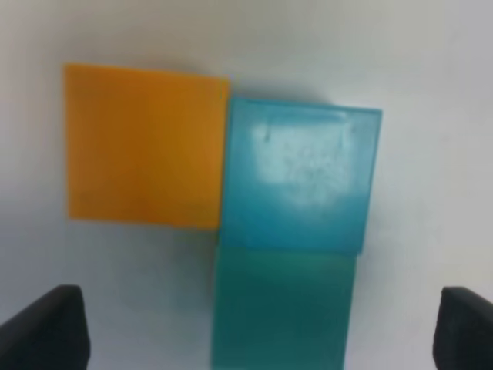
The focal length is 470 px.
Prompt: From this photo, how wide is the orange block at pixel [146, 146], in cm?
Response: 4 cm.

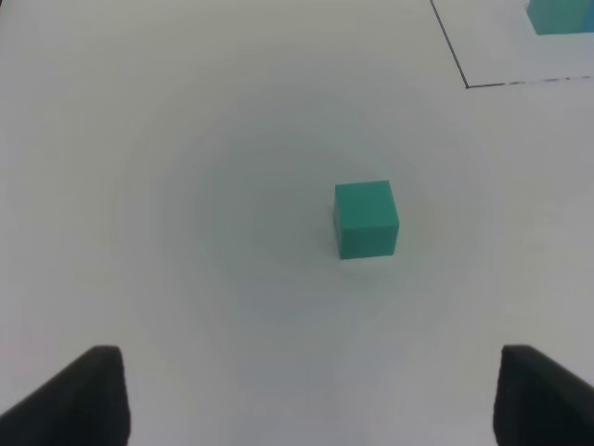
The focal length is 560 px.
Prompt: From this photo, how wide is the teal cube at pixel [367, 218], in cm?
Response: 4 cm.

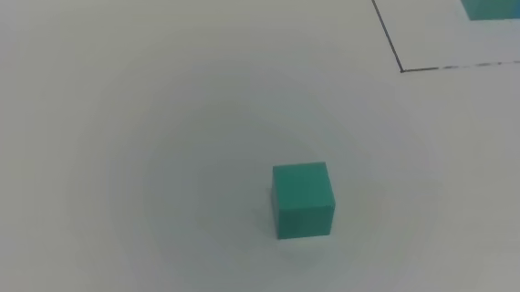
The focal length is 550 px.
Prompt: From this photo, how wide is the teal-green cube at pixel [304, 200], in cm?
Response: 4 cm.

